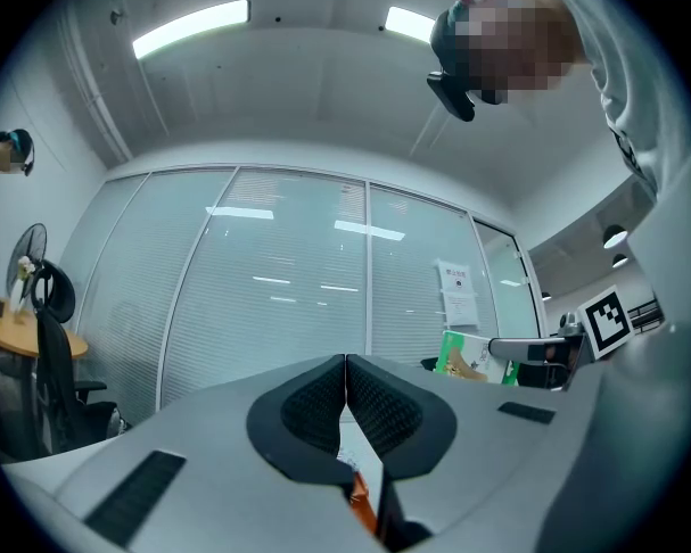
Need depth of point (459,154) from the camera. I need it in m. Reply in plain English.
2.12 m from the camera.
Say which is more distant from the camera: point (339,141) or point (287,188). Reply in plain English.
Point (339,141), by depth.
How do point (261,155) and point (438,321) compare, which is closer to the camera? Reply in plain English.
Point (438,321).
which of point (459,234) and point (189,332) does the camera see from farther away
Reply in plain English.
Point (459,234) is the farther one.
